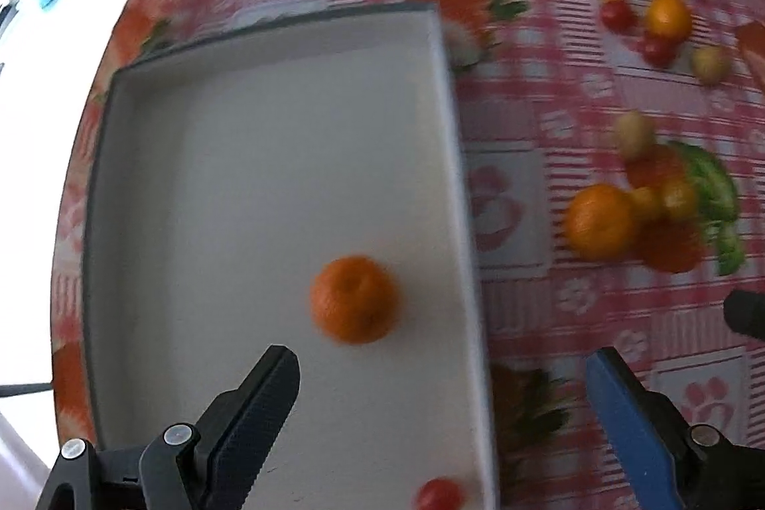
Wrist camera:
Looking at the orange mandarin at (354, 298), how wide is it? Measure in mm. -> 40 mm
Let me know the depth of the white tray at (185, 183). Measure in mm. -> 214 mm
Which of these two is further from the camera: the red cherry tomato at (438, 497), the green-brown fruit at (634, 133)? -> the green-brown fruit
